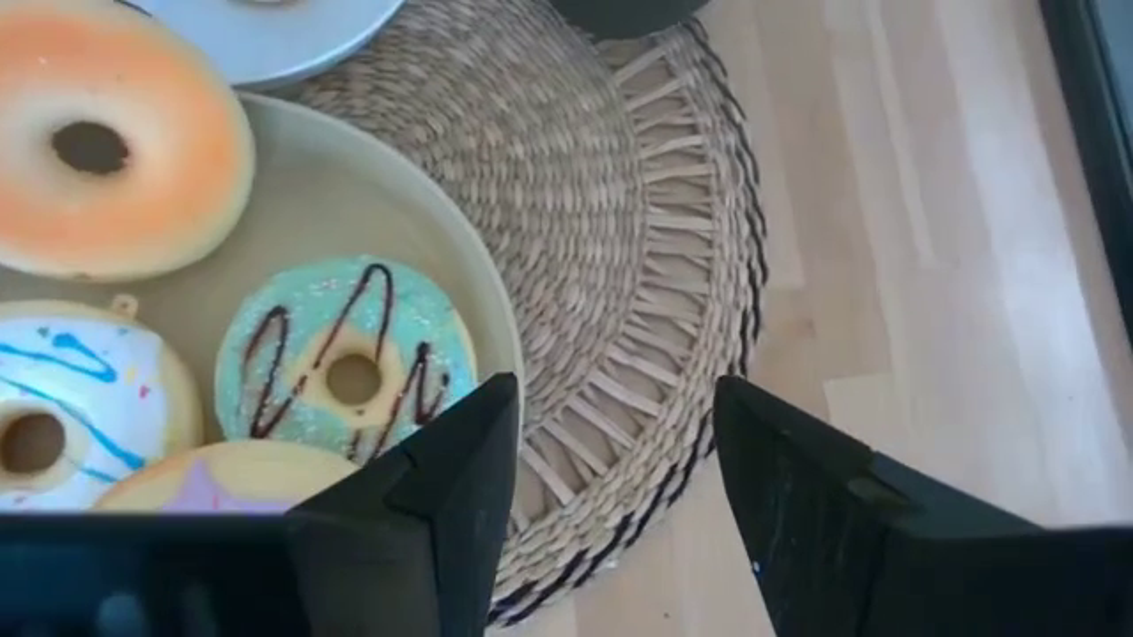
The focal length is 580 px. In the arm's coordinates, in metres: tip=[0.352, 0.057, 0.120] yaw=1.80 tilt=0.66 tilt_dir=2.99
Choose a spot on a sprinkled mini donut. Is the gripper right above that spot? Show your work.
Sprinkled mini donut: pixel (347, 308)
Where the gripper would land: (504, 441)
Gap right in the image ≈ -0.059 m
Gap up in the image ≈ 0.041 m
Image right, in the arm's axes = (cos(yaw), sin(yaw)) = (cos(1.80), sin(1.80)) = (-0.227, 0.974)
Image up, in the arm's axes = (-sin(yaw), cos(yaw)) = (-0.974, -0.227)
Move = gap right × image right + gap up × image up = -0.059 × (-0.227, 0.974) + 0.041 × (-0.974, -0.227) = (-0.027, -0.067) m
New position = tip + move = (0.352, 0.057) + (-0.027, -0.067) = (0.325, -0.010) m
Length of the move = √((-0.027)² + (-0.067)²) = 0.072 m
Lined up (within 0.02 m)? 0.072 ≥ 0.02, so no
